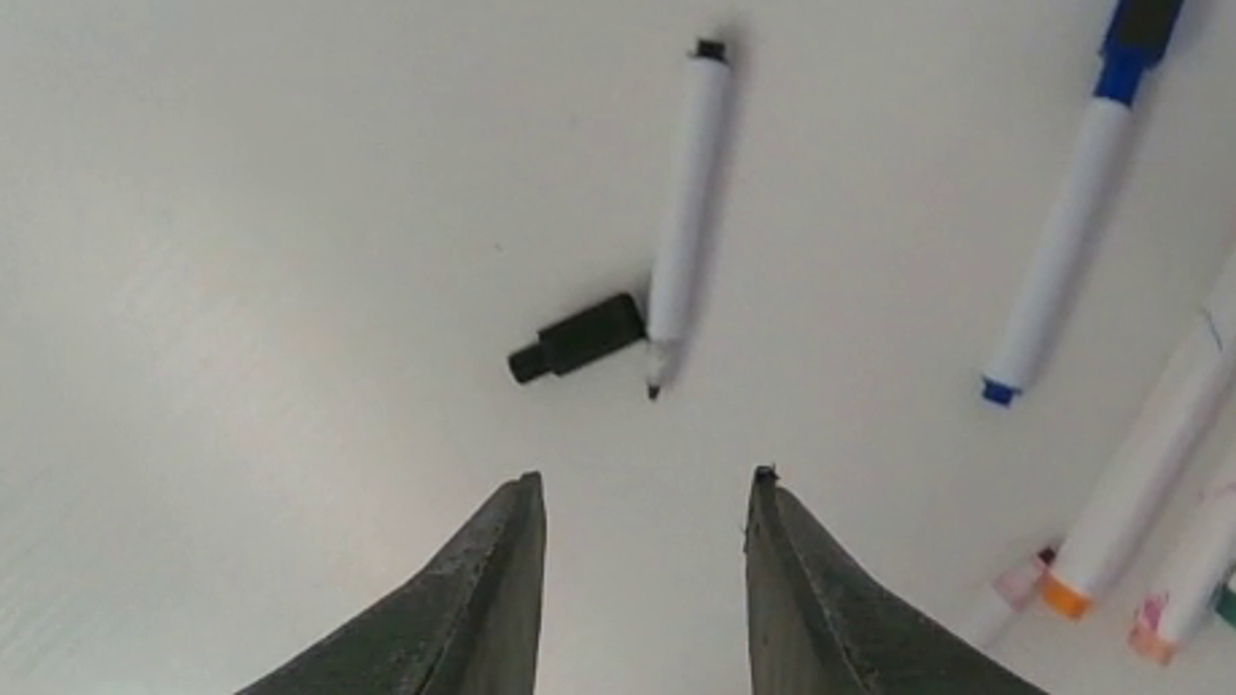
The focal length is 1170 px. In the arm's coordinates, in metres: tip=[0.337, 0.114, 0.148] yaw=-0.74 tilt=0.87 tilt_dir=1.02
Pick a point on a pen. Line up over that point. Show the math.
Pen: pixel (1143, 25)
Going straight down, the gripper lands at: (770, 424)
Gap right in the picture: about 0.082 m
Gap up in the picture: about 0.088 m
Picture right, in the arm's axes = (cos(yaw), sin(yaw)) = (cos(-0.74), sin(-0.74)) = (0.738, -0.674)
Picture up, in the arm's axes = (-sin(yaw), cos(yaw)) = (0.674, 0.738)
Move = gap right * picture right + gap up * picture up = 0.082 * (0.738, -0.674) + 0.088 * (0.674, 0.738) = (0.120, 0.010) m
Target = tip + move = (0.337, 0.114) + (0.120, 0.010) = (0.457, 0.124) m
Length of the move = sqrt(0.120^2 + 0.010^2) = 0.120 m
Lined up before the move (within 0.02 m)? 0.120 >= 0.02, so no
